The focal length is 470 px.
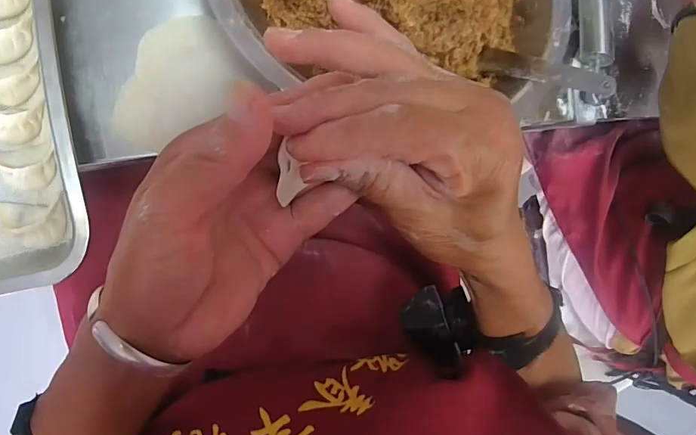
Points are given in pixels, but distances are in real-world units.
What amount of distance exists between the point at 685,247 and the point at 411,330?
351mm

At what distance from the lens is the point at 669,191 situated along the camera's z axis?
490mm

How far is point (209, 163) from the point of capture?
0.156m

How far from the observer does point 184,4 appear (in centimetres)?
31.7

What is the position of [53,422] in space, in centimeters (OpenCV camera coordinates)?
(-15.1, 11.3, 19.5)

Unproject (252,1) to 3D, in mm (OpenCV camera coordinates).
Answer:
(-67, -159, 312)

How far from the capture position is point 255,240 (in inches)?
8.34

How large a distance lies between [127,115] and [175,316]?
7.86 inches

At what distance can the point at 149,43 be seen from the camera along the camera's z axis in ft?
1.022

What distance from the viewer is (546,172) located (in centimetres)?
56.7

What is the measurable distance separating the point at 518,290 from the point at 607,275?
36.1 centimetres

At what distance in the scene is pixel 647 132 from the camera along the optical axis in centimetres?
58.6

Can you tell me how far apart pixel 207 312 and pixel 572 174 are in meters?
0.494

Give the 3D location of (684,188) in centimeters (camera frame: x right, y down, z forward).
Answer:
(43.9, -2.9, 48.5)

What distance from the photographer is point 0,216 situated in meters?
0.272

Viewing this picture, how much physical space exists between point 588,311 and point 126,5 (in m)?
0.632

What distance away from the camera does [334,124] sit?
178 millimetres
